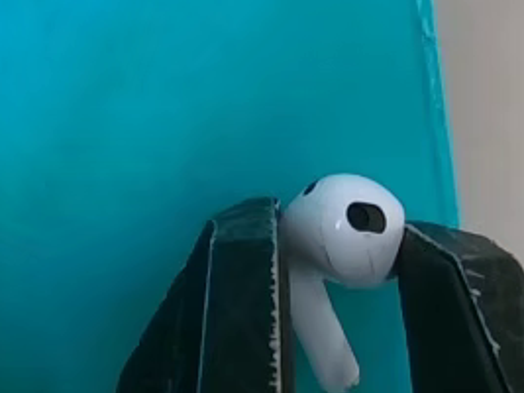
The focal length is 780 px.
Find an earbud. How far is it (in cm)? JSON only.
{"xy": [338, 238], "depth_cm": 9.2}
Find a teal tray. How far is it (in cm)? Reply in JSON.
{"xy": [40, 54], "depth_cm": 9.7}
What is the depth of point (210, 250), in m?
0.081
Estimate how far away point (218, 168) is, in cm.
10.4
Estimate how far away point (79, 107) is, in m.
0.099
